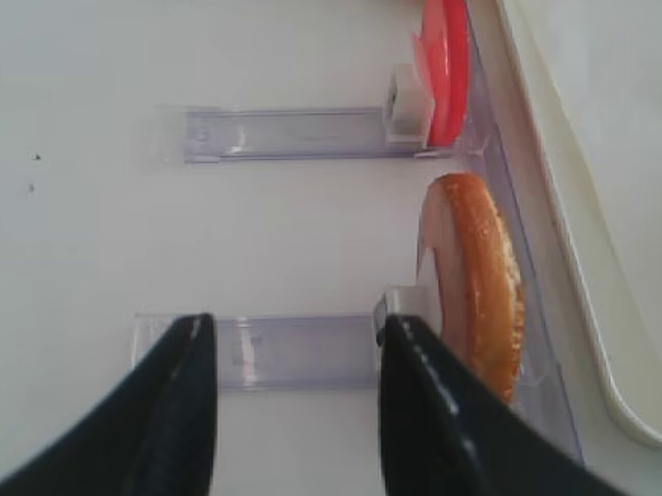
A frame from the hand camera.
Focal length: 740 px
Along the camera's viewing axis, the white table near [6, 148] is 388 millimeters out.
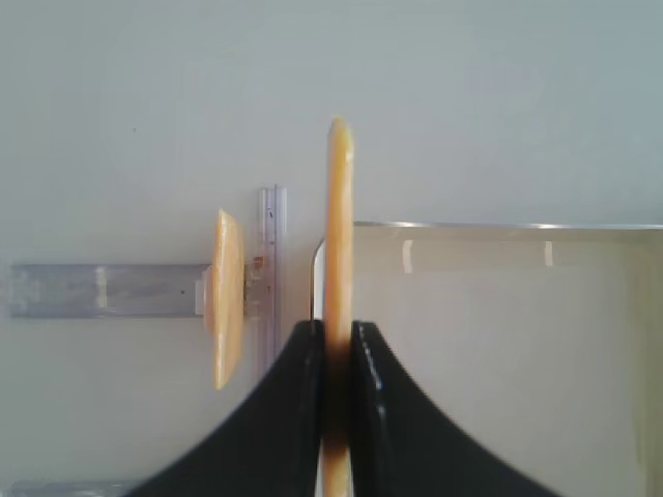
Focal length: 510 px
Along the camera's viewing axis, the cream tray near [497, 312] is 349 millimeters out.
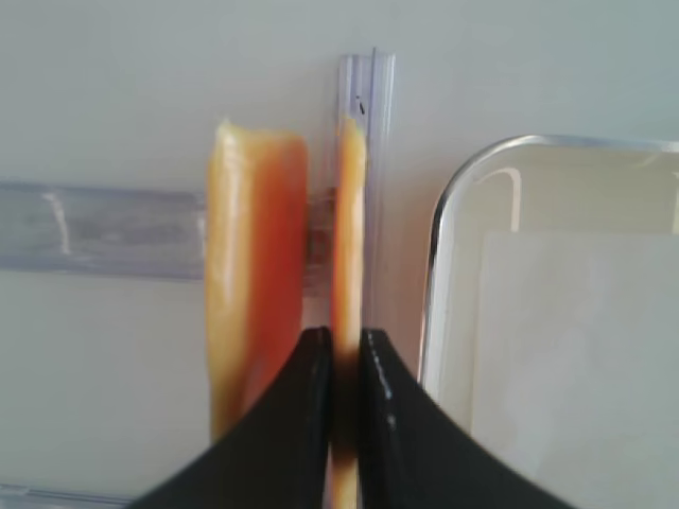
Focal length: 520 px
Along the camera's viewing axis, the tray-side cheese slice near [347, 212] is 103 millimeters out.
